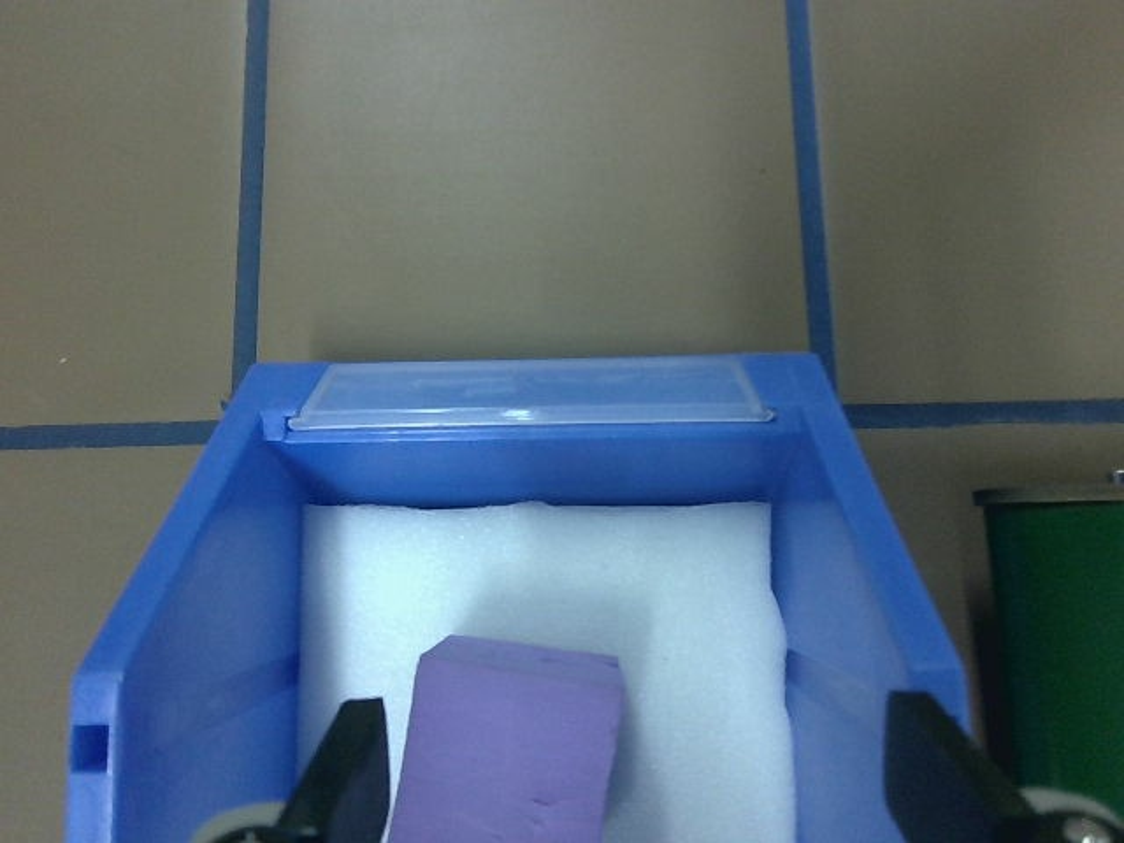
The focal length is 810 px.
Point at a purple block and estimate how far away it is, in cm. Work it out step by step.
Location: (510, 738)
Edge pixels: (409, 737), (614, 763)
Size in pixels = √((614 − 409)² + (763 − 737)²) = 207 px
True size ≈ 5.7 cm
Depth = focal length × true size ÷ size in pixels = 810 × 5.7 ÷ 207 = 22.3 cm
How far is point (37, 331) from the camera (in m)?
0.345
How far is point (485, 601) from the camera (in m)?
0.289
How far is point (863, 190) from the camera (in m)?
0.344
